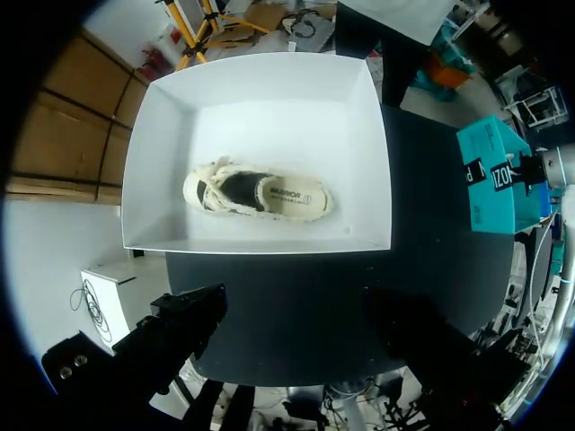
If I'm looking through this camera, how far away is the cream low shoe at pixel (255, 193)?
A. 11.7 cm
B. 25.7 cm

B. 25.7 cm

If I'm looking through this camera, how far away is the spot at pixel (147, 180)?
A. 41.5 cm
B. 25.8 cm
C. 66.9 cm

B. 25.8 cm

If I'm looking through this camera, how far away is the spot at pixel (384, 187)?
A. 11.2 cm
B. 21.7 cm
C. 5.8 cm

B. 21.7 cm

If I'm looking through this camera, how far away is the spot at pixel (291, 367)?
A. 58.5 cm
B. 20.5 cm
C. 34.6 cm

C. 34.6 cm

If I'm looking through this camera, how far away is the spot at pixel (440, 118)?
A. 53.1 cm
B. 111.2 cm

B. 111.2 cm

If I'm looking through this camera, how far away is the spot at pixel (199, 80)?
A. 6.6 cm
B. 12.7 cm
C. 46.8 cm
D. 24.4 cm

D. 24.4 cm

